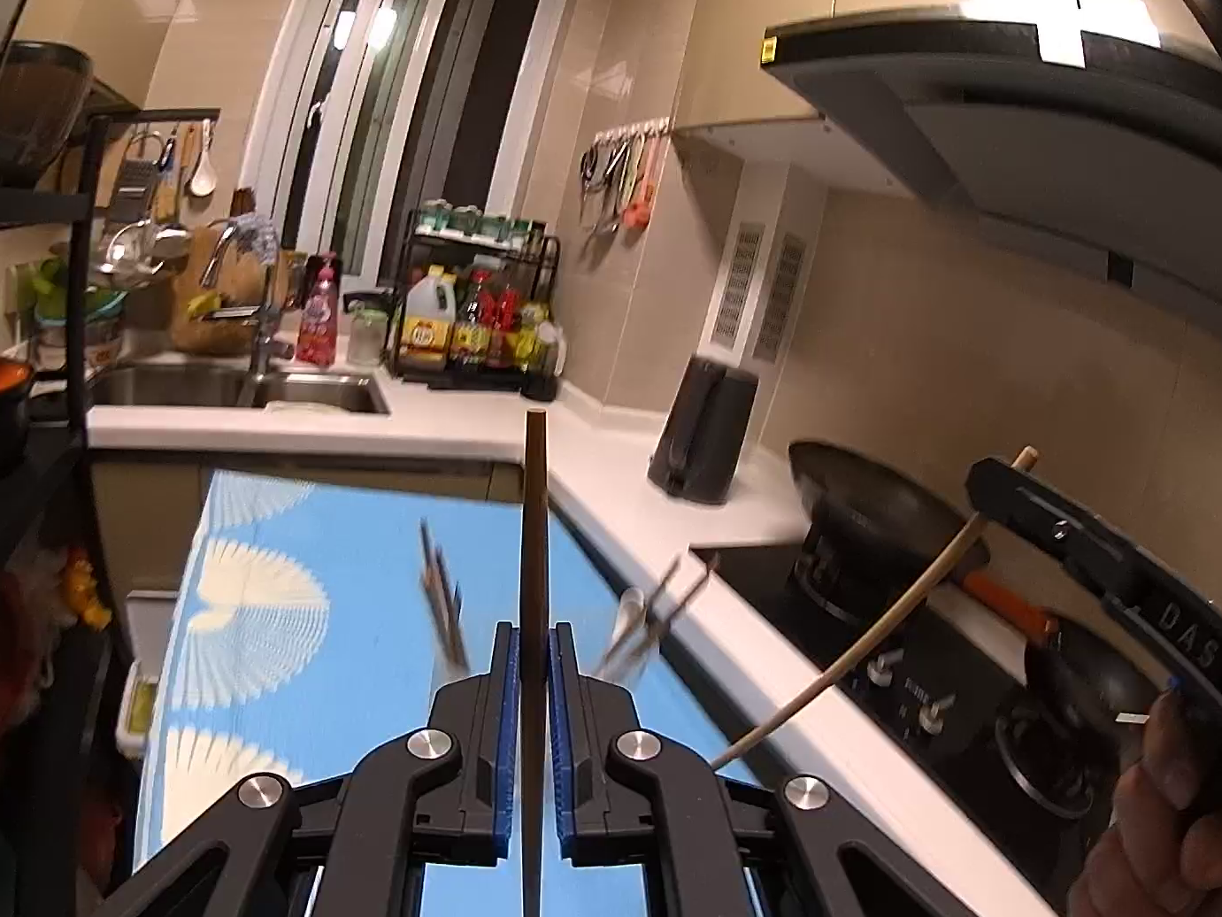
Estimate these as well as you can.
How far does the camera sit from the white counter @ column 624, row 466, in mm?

1023 mm.

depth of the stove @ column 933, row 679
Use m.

0.533 m.

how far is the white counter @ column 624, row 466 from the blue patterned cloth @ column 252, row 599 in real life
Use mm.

712 mm.

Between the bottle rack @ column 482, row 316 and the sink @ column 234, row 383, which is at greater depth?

The bottle rack.

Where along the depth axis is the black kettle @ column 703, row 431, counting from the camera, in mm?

868 mm.

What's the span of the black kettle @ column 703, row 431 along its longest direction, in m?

0.240 m.

